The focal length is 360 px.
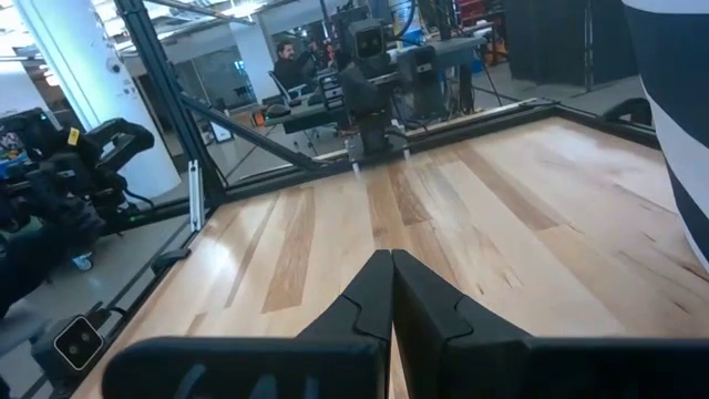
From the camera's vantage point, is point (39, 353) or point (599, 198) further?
point (599, 198)

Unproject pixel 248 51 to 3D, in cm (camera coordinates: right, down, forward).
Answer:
(-116.0, -161.6, 385.1)

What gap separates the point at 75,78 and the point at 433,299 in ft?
13.445

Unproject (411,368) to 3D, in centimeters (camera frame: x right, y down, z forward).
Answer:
(1.2, 3.7, 8.0)

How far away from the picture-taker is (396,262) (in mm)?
95

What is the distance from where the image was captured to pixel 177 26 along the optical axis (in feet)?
12.246

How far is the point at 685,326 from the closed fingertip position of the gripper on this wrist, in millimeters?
269

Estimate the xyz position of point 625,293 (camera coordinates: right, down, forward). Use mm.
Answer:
(217, 74, 287)

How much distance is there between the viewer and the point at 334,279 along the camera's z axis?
1.354ft

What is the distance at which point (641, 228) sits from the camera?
35.1 centimetres

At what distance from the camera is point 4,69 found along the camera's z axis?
3.175m

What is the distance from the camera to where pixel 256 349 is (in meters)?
0.035

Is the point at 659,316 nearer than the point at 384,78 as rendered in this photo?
Yes

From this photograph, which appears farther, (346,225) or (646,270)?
(346,225)

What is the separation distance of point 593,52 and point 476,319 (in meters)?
4.106

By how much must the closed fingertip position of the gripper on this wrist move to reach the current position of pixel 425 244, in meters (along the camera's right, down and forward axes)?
(0.072, 0.032, 0.318)

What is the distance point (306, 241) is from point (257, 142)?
301 mm

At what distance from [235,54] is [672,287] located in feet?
13.894

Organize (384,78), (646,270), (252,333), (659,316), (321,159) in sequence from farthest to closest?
(321,159)
(384,78)
(252,333)
(646,270)
(659,316)

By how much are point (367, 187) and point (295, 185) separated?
0.191 meters

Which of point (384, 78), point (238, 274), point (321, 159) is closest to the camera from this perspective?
point (238, 274)

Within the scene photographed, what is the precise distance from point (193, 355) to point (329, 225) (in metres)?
0.507

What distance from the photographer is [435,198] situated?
528 millimetres

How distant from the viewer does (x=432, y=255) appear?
405 millimetres

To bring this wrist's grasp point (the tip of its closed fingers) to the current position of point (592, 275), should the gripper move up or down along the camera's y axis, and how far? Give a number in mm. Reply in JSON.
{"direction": "down", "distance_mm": 46}

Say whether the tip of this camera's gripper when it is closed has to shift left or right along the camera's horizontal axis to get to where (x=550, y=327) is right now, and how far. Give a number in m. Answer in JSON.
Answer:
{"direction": "right", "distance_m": 0.140}

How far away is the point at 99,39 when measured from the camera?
316.9cm
